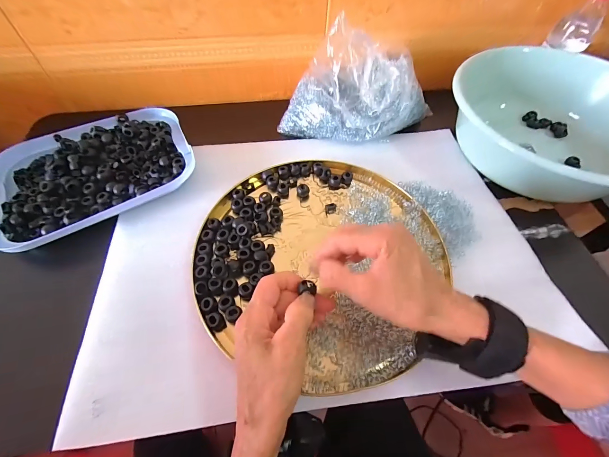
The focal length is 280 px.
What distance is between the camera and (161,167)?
387 mm

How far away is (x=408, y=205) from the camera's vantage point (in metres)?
0.38

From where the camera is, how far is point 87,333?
0.939 ft

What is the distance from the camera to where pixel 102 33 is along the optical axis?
0.40m

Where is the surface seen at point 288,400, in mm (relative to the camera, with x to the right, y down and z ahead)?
(-12, 128, 211)

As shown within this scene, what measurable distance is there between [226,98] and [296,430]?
511 millimetres

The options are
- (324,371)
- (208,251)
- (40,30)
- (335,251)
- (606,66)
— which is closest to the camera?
(335,251)

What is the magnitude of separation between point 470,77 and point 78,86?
0.60m

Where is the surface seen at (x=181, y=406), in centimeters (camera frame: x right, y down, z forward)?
(-11.2, 16.2, 25.8)

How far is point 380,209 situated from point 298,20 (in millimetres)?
309

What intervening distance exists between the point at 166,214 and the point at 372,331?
30.3 cm

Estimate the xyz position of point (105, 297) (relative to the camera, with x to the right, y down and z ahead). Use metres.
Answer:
(-0.217, 0.074, 0.307)

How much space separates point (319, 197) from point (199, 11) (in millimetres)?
311

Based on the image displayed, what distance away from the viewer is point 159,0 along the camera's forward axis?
0.37 metres

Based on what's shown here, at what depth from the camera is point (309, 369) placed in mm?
278

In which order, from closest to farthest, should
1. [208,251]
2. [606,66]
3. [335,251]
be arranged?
[335,251] < [208,251] < [606,66]

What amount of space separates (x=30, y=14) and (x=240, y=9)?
267mm

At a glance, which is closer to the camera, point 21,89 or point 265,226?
point 265,226

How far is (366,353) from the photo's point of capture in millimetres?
281

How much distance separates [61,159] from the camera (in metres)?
0.36

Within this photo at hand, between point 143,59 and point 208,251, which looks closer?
point 208,251

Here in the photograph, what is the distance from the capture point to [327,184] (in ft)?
1.34
